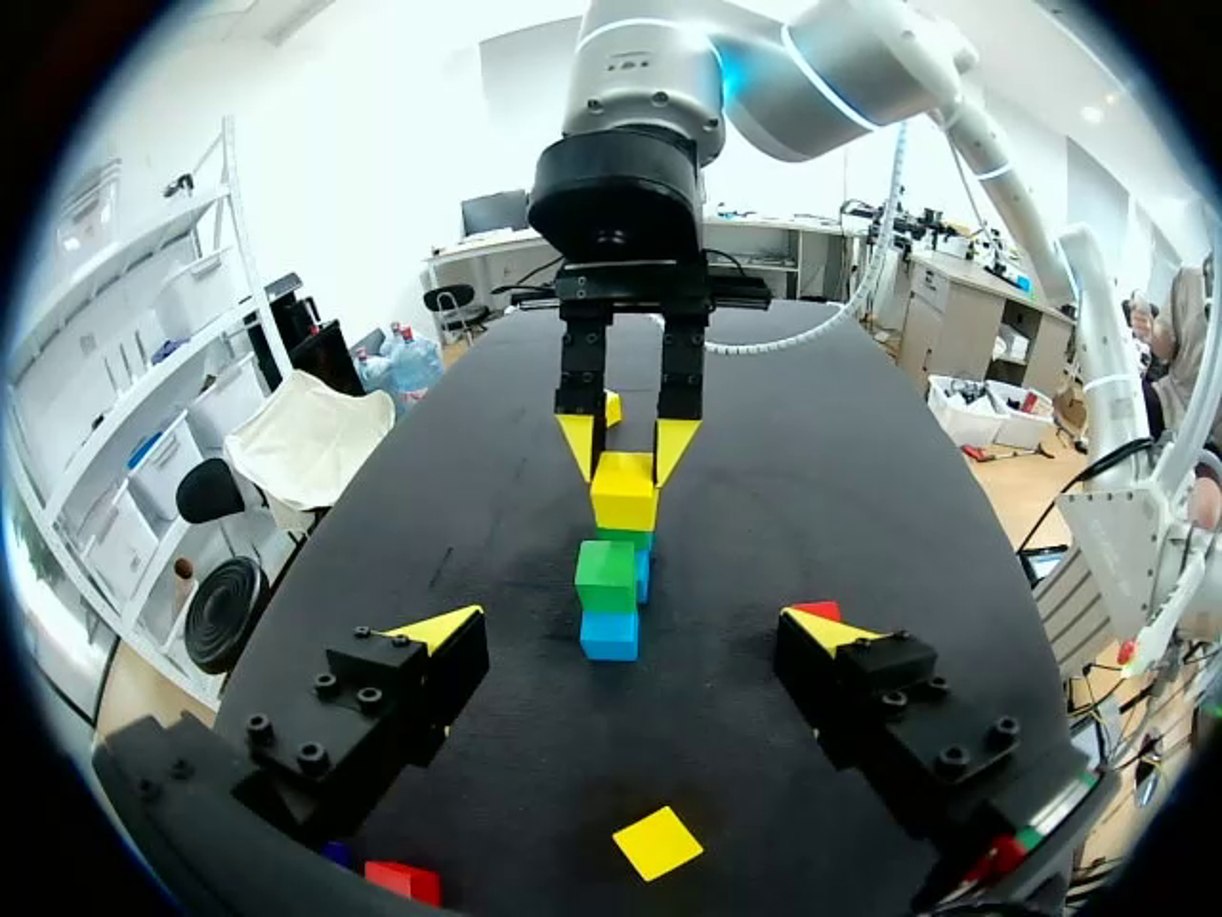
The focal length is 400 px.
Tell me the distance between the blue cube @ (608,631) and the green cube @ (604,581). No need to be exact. 32 mm
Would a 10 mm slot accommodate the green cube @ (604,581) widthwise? nope
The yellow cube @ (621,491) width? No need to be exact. 33 mm
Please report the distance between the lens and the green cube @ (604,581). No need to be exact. 206 mm
